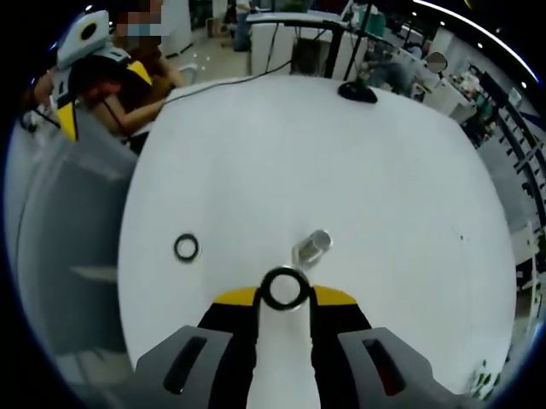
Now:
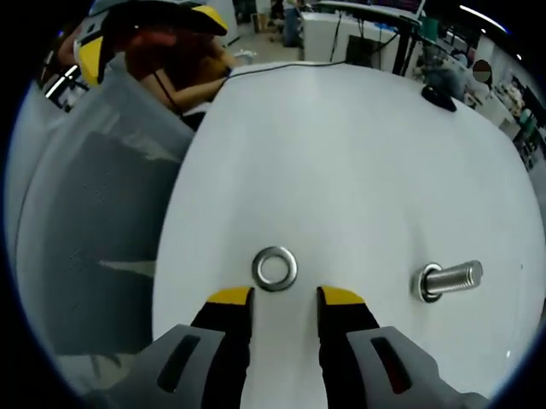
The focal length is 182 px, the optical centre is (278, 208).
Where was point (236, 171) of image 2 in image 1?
[168, 185]
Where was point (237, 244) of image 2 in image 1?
[169, 236]
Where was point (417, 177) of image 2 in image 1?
[310, 170]
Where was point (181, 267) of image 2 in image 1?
[137, 257]
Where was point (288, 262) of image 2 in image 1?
[201, 244]
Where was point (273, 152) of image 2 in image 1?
[192, 168]
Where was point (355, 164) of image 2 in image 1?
[251, 169]
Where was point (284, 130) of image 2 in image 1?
[202, 149]
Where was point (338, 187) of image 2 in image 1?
[236, 188]
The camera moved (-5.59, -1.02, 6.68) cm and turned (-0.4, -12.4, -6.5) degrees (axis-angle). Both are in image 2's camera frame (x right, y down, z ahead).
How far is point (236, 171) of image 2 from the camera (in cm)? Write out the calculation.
In image 1: (168, 185)
Lens distortion: too large to triangulate
Depth ≈ 17.7 cm
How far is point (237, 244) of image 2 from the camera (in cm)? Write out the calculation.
In image 1: (169, 236)
Lens distortion: too large to triangulate
Depth ≈ 14.5 cm
